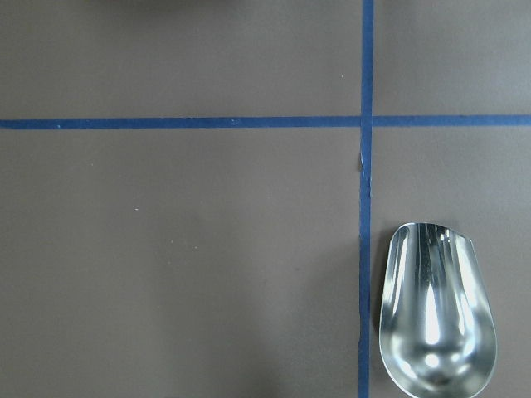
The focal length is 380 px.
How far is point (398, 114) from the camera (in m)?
0.356
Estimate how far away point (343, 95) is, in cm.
35.7
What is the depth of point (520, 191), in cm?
35.8
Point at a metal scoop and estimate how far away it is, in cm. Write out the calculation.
Location: (436, 311)
Edge pixels: (381, 310), (490, 310)
Span in pixels = 490 - 381 = 109 px
Actual span ~ 9.8 cm
Depth = focal length * actual span / span in pixels = 380 * 9.8 / 109 = 34.2 cm
